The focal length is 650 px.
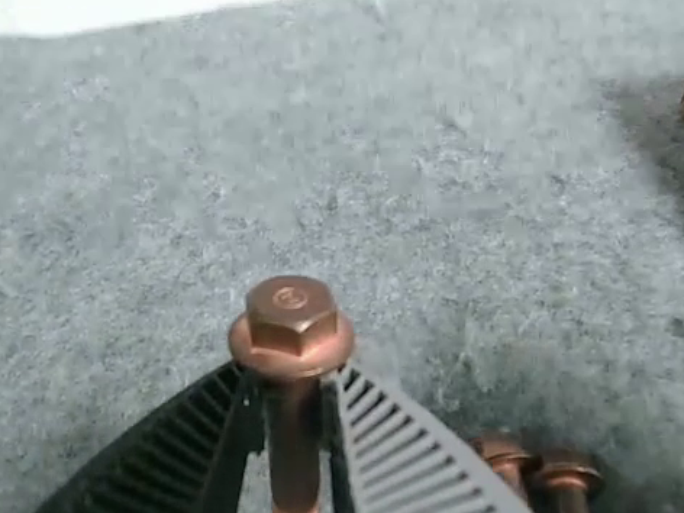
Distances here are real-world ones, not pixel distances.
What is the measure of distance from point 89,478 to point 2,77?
346 millimetres

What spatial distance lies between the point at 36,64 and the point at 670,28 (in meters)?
0.35

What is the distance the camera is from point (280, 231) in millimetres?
269

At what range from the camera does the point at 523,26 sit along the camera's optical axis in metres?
0.37

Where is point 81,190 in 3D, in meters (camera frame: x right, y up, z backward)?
(-0.119, 0.030, -0.293)

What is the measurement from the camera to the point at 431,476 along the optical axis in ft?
0.28

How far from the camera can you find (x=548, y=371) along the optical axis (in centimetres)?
21.8

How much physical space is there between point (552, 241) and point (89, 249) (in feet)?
0.61

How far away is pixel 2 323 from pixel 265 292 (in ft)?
0.59

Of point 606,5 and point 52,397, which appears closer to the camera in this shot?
point 52,397

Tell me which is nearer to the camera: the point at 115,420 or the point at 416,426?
the point at 416,426

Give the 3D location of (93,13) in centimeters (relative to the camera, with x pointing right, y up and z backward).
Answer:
(-15.3, 14.9, -39.6)

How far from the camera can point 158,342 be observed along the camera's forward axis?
0.23m

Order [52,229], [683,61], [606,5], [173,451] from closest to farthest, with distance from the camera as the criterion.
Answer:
1. [173,451]
2. [52,229]
3. [683,61]
4. [606,5]

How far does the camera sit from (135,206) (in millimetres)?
284

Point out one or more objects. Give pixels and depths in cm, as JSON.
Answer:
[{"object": "bolt", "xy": [292, 336], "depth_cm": 9.9}]

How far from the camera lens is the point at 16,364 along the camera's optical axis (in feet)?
0.74

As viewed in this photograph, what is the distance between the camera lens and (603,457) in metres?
0.20
